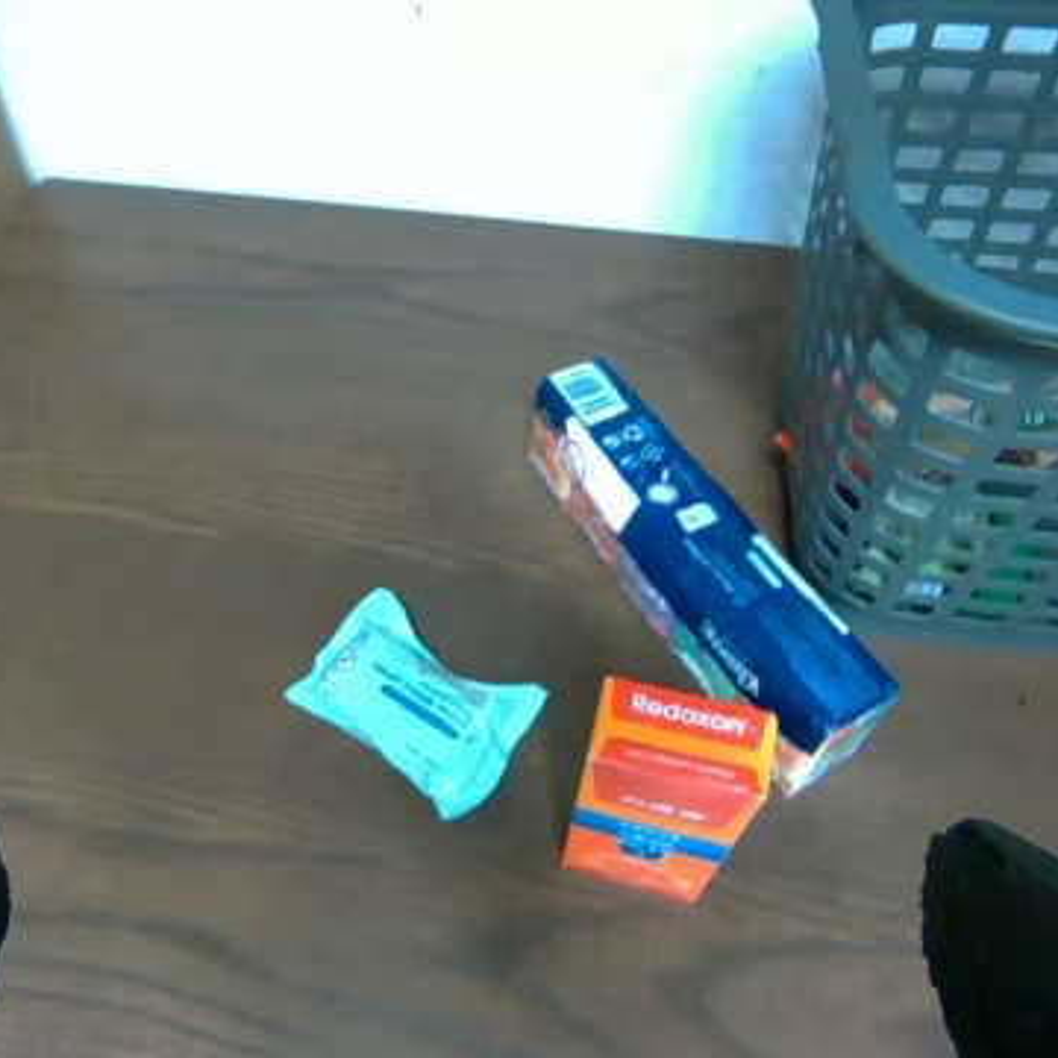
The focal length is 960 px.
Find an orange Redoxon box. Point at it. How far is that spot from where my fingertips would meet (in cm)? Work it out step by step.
Where the fingertips would meet: at (449, 866), depth ≈ 9.5 cm
Orange Redoxon box: at (677, 777), depth ≈ 36.4 cm
Ahead = object depth − fingertip depth = 36.4 − 9.5 = 26.9 cm
Right of the fingertips ≈ 8.4 cm
Down from the fingertips ≈ 6.1 cm
Straight-line distance = √(ahead² + right² + down²) = √(26.9² + 8.4² + 6.1²) = 28.8 cm
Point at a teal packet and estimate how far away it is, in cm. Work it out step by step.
Position in the image: (442, 721)
Edge pixels: (336, 632), (503, 762)
Span in pixels = √((503 − 336)² + (762 − 632)²) = 212 px
Actual span ≈ 11.8 cm
Depth = focal length × actual span ÷ span in pixels = 960 × 11.8 ÷ 212 = 53.4 cm
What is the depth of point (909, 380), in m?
0.39
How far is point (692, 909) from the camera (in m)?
0.47
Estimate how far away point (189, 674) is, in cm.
55.0
